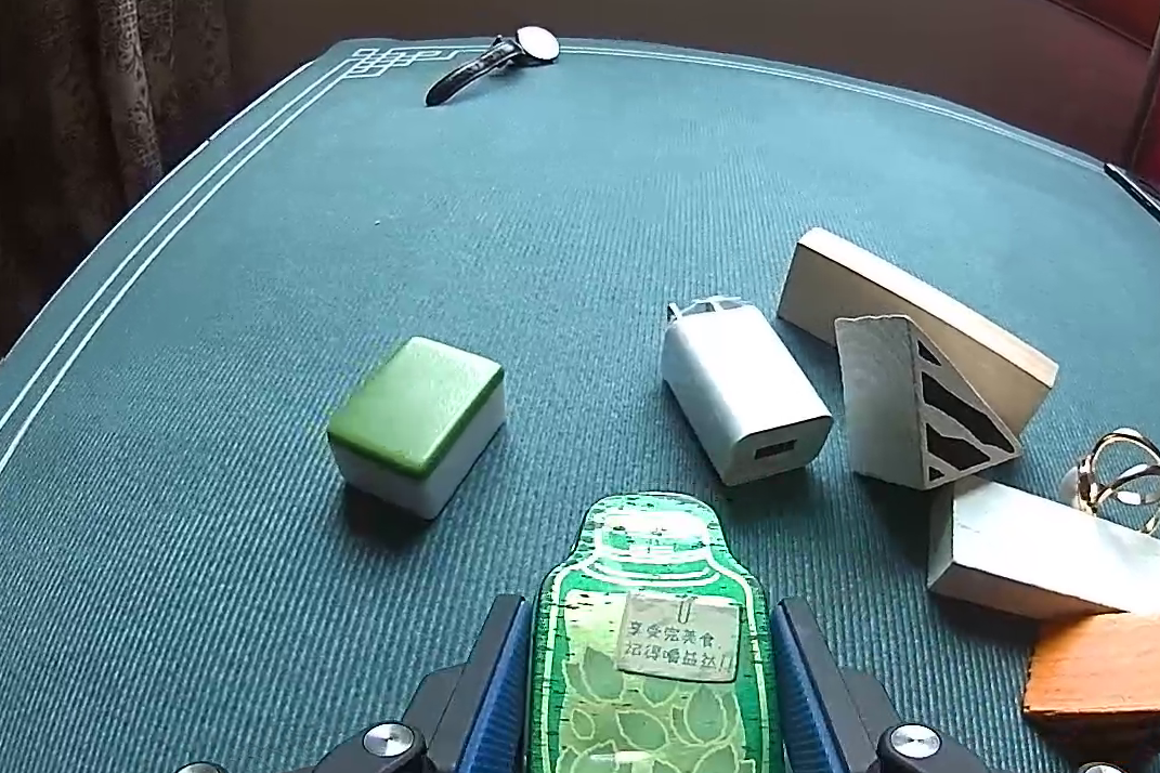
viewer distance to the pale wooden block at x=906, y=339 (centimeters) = 14.1
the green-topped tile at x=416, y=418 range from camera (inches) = 5.7
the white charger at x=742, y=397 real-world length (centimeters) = 5.2
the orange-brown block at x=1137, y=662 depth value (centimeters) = 11.8
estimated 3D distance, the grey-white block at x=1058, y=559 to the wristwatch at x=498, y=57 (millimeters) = 377
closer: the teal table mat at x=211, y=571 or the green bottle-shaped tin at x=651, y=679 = green bottle-shaped tin
